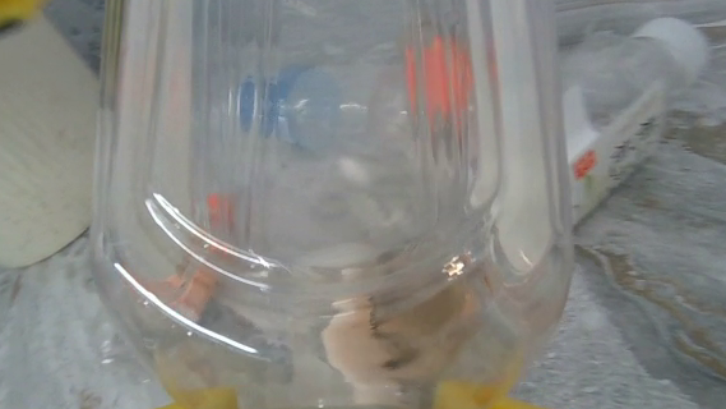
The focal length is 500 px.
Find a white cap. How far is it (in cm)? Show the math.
Pixel: (684, 41)
Edges: (652, 21), (704, 66)
Size in the image = √((704 - 652)² + (66 - 21)²) = 69 px
Real size ≈ 3.5 cm
Depth = focal length × real size / size in the image = 500 × 3.5 / 69 = 25.4 cm
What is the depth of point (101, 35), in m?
0.72
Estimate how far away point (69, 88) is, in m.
0.47
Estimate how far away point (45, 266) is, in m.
0.50
